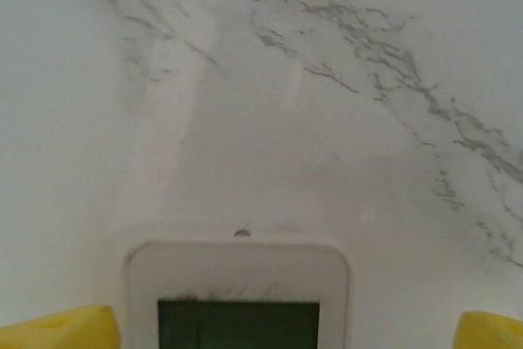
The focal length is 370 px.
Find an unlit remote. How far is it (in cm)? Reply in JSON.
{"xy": [236, 272], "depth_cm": 8.7}
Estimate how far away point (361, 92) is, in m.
0.096
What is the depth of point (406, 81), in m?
0.096
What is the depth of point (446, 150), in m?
0.099
